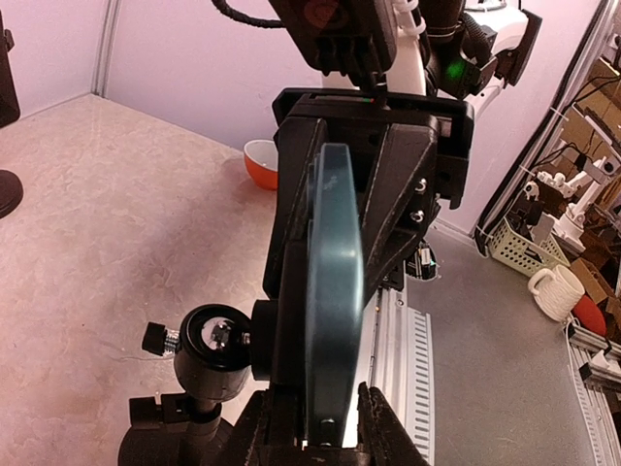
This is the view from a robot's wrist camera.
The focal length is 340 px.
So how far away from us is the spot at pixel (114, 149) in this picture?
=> I'd estimate 52.6 cm.
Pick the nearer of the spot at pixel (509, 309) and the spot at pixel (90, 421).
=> Looks like the spot at pixel (90, 421).
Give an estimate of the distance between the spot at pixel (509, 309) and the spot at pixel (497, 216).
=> 22.7 cm or so.
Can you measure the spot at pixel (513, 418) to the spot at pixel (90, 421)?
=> 49.2 cm or so.
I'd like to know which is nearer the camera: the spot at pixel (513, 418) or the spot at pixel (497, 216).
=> The closer one is the spot at pixel (513, 418).
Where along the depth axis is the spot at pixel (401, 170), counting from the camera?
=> The spot at pixel (401, 170) sits about 12.4 cm away.
